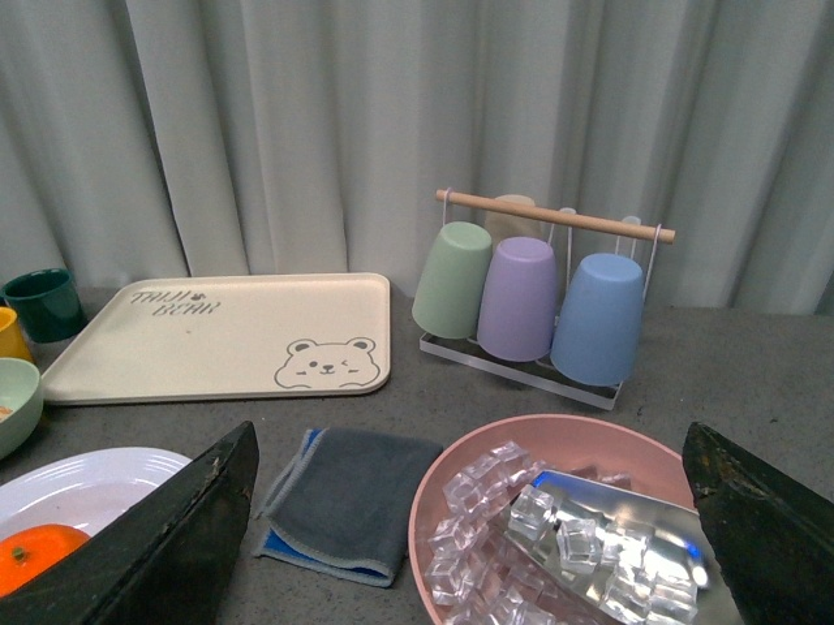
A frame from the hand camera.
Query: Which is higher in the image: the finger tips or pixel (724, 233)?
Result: Pixel (724, 233).
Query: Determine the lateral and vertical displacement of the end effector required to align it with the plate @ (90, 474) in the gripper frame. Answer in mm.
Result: Left: 279 mm and down: 255 mm.
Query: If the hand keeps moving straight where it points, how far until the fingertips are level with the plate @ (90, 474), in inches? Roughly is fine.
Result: 9 in.
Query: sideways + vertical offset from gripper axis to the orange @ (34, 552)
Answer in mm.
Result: Left: 253 mm and down: 225 mm.
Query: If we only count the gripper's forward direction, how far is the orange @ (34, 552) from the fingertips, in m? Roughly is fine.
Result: 0.13 m.
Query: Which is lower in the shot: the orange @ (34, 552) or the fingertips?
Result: The orange @ (34, 552).
